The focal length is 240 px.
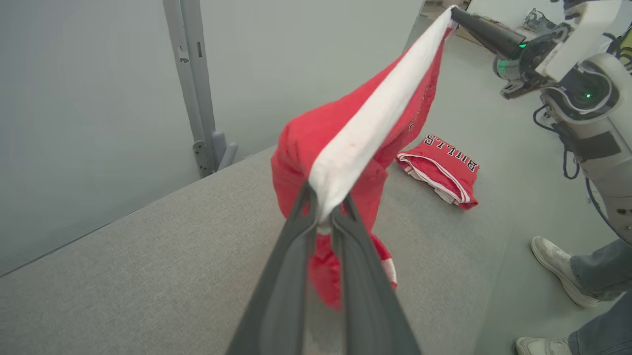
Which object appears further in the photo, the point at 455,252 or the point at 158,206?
the point at 455,252

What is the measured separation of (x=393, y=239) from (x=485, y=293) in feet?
0.543

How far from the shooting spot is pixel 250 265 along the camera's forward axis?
0.325 metres

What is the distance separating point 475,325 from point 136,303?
0.457m

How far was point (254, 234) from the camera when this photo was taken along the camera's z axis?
1.160 feet

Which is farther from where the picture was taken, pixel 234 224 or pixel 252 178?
pixel 252 178

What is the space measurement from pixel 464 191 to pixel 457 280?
0.187 metres

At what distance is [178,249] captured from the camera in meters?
0.320

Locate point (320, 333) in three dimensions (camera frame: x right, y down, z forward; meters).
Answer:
(0.003, 0.195, 0.287)

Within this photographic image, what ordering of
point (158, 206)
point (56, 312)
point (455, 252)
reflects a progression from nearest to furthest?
point (56, 312) → point (158, 206) → point (455, 252)

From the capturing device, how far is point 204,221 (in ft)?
1.152

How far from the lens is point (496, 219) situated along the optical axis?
1.653 feet

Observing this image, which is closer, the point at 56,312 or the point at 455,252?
the point at 56,312

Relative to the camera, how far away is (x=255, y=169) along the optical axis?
443 mm

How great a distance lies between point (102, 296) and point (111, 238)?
7.5 centimetres

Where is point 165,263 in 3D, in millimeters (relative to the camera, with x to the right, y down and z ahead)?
(-196, 119, 305)

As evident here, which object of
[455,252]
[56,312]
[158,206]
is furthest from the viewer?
[455,252]

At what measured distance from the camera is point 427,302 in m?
0.352

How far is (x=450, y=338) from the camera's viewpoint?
1.078 feet

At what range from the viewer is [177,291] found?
28.9 centimetres

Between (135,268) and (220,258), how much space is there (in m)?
0.102

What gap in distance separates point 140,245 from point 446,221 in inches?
20.06

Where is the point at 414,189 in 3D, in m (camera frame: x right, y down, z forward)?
(0.207, 0.039, 0.512)
